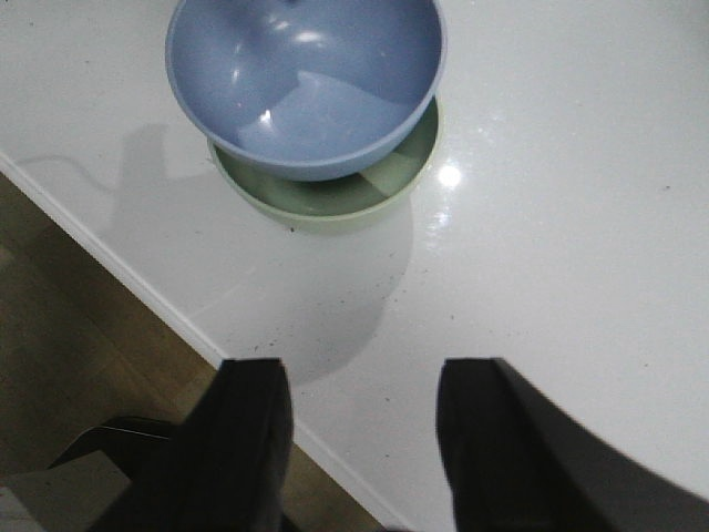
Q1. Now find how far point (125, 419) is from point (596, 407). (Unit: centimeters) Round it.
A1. They're about 96 centimeters apart.

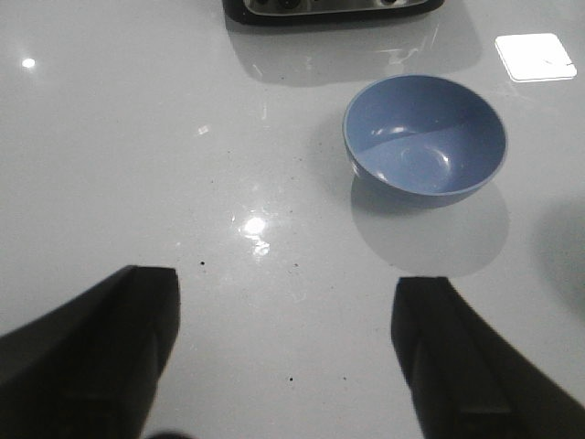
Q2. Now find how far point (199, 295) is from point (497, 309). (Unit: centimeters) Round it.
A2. They're about 23 centimeters apart.

